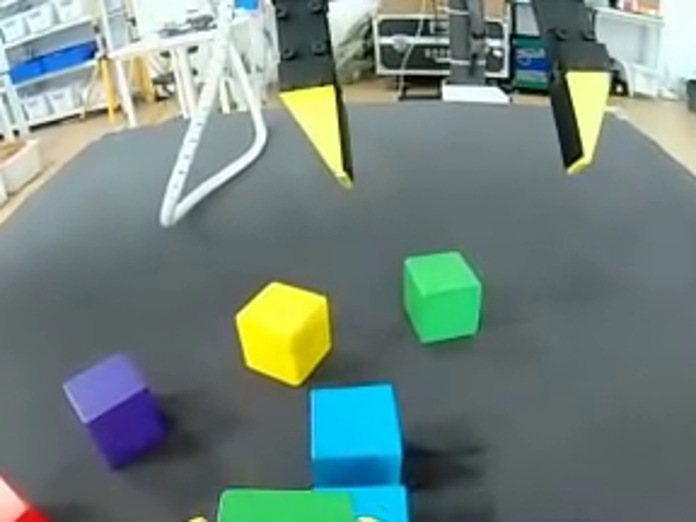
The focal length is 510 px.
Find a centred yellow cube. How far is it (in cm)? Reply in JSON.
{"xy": [281, 327], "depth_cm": 21.5}
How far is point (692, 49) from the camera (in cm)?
305.5
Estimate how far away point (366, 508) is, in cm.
14.6
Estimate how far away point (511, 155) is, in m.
0.405
